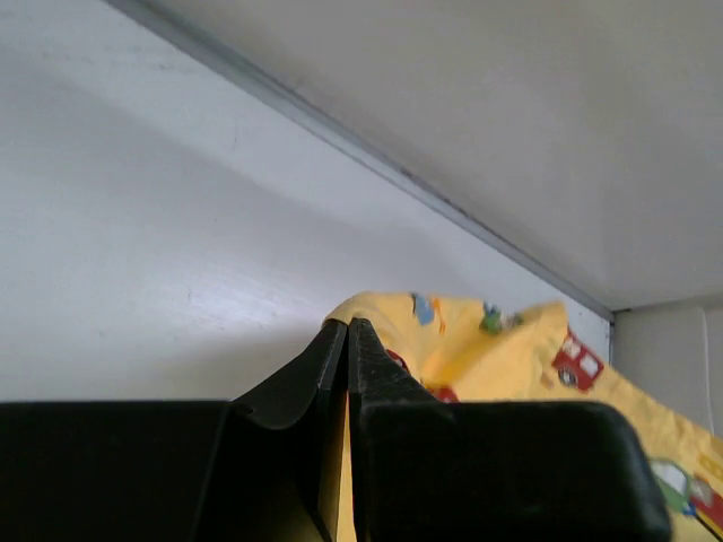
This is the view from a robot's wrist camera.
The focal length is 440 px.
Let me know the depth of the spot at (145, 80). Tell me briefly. That's 16.9 inches.
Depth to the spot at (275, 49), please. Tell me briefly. 18.8 inches.
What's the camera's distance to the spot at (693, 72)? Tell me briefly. 15.8 inches.
